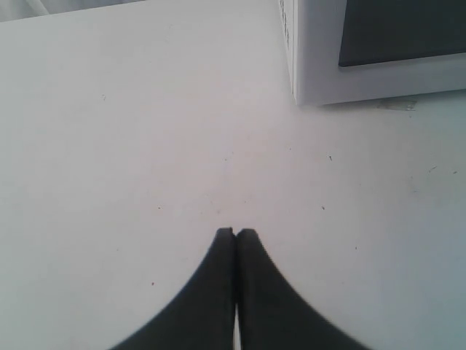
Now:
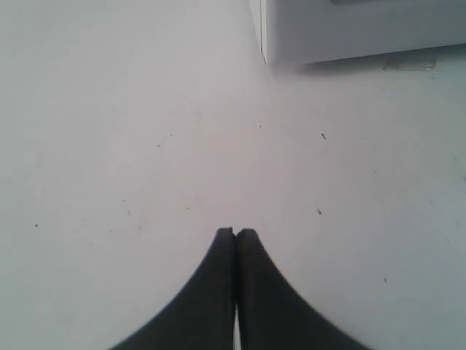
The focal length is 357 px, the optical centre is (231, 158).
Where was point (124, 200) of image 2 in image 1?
[207, 196]
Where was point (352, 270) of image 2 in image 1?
[337, 243]
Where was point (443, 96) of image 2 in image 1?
[414, 132]
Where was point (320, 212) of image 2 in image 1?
[322, 207]
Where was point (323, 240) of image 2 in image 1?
[323, 225]
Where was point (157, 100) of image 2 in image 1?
[221, 126]
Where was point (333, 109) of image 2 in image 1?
[339, 138]
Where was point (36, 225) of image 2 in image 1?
[159, 208]
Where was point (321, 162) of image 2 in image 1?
[326, 177]
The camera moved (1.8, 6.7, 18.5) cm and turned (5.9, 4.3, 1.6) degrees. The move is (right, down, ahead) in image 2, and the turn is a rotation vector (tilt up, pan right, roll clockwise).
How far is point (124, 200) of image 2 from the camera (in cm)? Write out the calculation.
Same point in image 1: (207, 196)
Lens distortion: small
Without the rotation = (207, 196) rotated by (-5.9, -4.3, -1.6) degrees = (181, 235)
Shift in x = 181 - 124 = 57 px
Pixels from centre = 181 - 231 = -50 px
Depth = (focal length * move right - pixels from centre * move ahead) / shift = (357 * 1.8 - (-50) * 18.5) / 57 = (642.6 - (-925)) / 57 = 1567.6 / 57 = 27.5 cm
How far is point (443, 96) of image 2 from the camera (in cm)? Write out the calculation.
Same point in image 1: (414, 132)
Lens distortion: small
Without the rotation = (414, 132) rotated by (-5.9, -4.3, -1.6) degrees = (381, 165)
Shift in y = 165 - 96 = 69 px
Pixels from centre = 165 - 158 = 7 px
Depth = (focal length * move down - pixels from centre * move ahead) / shift = (357 * 6.7 - 7 * 18.5) / 69 = (2391.9 - 129.5) / 69 = 2262.4 / 69 = 32.8 cm
